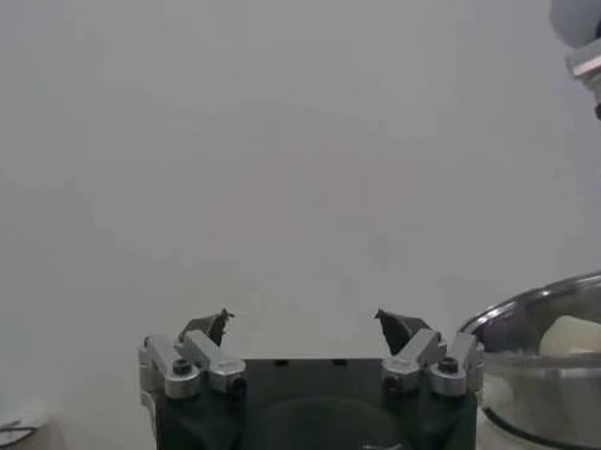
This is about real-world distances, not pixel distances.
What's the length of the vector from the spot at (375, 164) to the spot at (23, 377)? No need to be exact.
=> 73 centimeters
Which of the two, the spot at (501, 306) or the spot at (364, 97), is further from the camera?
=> the spot at (364, 97)
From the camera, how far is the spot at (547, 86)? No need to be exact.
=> 71 centimeters
